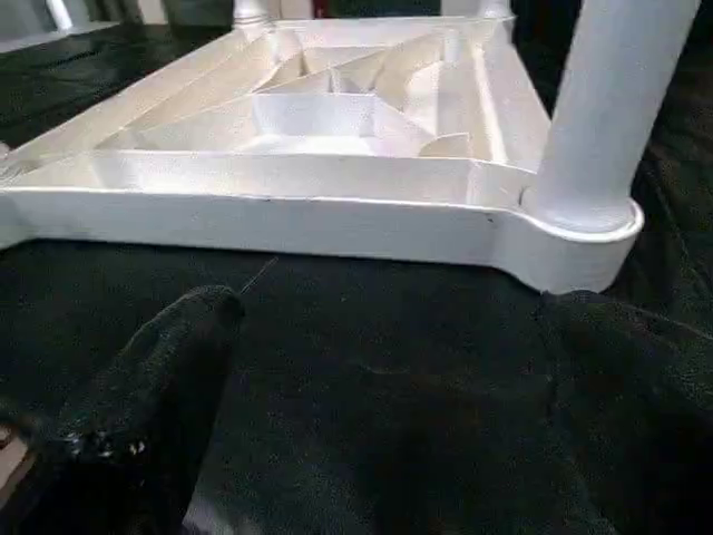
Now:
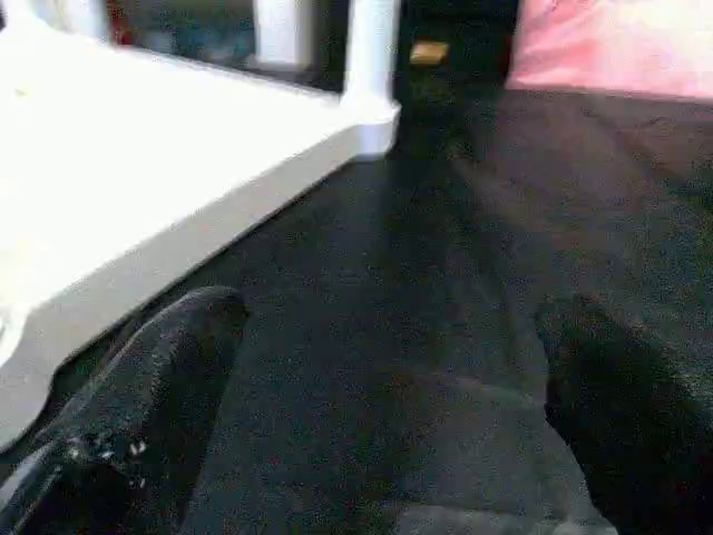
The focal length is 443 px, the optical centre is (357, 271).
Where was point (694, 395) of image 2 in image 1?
on the gripper
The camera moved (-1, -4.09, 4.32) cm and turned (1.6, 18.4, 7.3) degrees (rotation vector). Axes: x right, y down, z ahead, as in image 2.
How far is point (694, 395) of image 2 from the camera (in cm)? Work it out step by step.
Match in image 1: it moves with the camera, so can't triangulate
Depth by eye ≈ 6.1 cm
